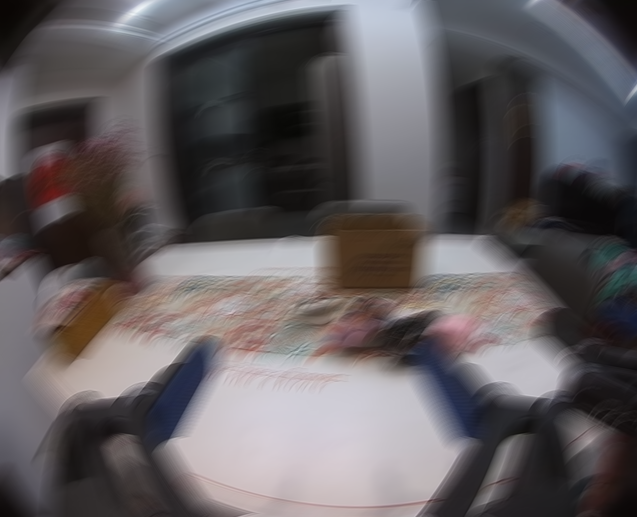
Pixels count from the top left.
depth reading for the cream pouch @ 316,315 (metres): 0.51
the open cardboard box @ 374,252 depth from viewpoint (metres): 0.56
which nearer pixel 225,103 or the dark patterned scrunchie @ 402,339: dark patterned scrunchie @ 402,339
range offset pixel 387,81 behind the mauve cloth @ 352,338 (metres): 0.89
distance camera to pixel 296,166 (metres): 3.57
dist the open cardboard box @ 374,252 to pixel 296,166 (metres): 3.35
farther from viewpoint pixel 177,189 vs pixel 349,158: pixel 177,189
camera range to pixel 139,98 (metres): 1.40
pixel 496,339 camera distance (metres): 0.40
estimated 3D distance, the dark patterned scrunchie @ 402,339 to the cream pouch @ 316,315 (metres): 0.19
